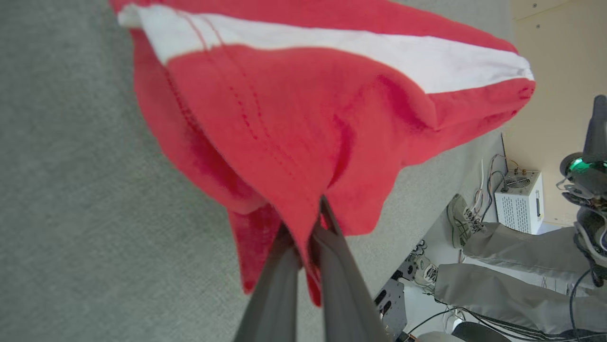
Operator: Checking: how far is the point at 109,22 from my camera right now? Use m. Digits only.
Robot: 0.110
Operator: Could you work out the distance between the point at 112,208 and the point at 109,22? Use m. Digits only.
Robot: 0.092
Operator: Give me the range from the camera to the point at 78,164. Use m. Digits only.
Robot: 0.103
Operator: Estimate the distance that separates the point at 128,308 and the point at 102,315. Use m. Digits only.
Robot: 0.011
Operator: Give me the range from the camera to the point at 112,208. Use m. Digits only.
Robot: 0.109
